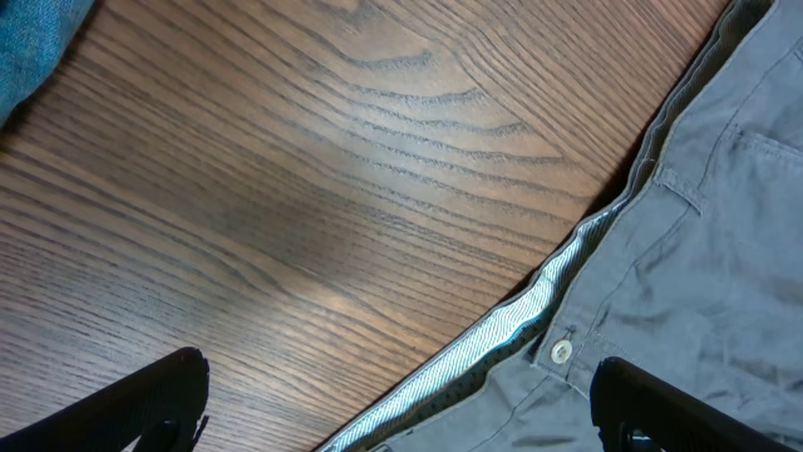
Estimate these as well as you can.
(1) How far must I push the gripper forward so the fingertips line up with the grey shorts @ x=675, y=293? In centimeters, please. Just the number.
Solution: 15.7
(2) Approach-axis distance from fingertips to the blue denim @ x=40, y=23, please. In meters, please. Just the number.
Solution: 0.075
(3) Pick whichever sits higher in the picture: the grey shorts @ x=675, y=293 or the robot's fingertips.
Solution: the grey shorts @ x=675, y=293
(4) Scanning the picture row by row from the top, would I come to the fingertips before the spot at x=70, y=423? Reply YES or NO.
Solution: YES
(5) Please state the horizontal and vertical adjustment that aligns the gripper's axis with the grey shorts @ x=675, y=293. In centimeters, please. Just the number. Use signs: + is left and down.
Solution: (-18.6, 8.9)
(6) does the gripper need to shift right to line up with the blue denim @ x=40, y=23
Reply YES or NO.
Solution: NO
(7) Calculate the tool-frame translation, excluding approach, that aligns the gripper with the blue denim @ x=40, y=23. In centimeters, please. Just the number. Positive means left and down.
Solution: (11.6, -7.4)
